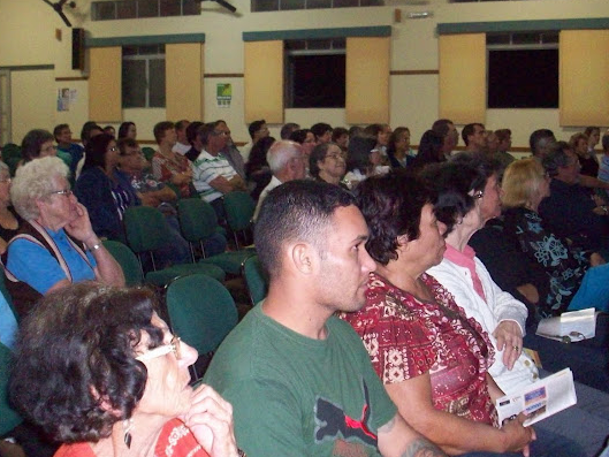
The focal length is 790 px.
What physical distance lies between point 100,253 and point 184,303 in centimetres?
104

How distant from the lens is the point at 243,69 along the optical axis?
13347mm

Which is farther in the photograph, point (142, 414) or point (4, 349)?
point (4, 349)

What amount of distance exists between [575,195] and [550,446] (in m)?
2.71

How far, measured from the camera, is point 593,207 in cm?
503

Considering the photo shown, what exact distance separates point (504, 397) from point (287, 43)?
11298 millimetres

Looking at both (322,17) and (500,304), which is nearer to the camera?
(500,304)

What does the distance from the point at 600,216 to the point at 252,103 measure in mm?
9021

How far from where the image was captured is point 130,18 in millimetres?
14056

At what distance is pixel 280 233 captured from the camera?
178cm

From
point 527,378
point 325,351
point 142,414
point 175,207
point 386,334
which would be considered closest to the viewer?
point 142,414

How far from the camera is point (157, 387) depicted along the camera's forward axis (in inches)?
54.4

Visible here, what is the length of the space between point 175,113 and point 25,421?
11.7m

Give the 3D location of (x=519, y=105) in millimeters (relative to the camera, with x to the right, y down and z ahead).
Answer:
(3188, -1824, 11691)

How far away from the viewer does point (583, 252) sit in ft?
14.7

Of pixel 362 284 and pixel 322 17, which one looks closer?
pixel 362 284

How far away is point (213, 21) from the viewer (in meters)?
13.4

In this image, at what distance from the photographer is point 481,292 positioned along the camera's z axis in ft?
9.76

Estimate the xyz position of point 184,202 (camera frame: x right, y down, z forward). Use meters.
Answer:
(-0.87, -0.19, 5.79)

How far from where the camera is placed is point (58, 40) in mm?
14763

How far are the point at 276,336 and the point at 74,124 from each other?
13953 millimetres

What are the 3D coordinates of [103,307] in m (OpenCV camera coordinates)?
(-0.34, 0.14, 1.36)

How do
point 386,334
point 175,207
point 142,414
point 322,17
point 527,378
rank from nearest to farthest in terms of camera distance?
point 142,414, point 386,334, point 527,378, point 175,207, point 322,17
